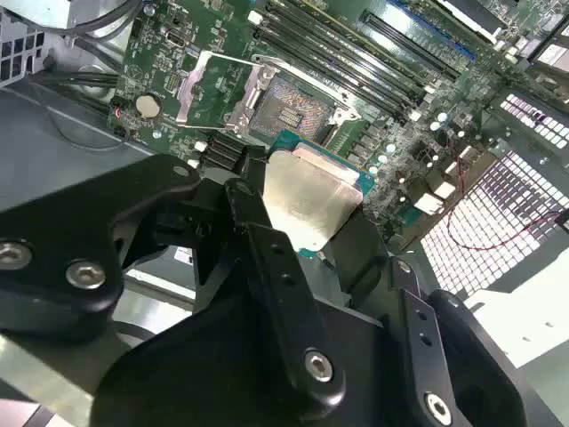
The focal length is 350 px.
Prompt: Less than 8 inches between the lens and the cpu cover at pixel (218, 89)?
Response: nope

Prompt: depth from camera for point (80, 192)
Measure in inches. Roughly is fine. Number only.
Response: 3

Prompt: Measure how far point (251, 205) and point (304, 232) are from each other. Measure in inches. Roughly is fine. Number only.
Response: 2

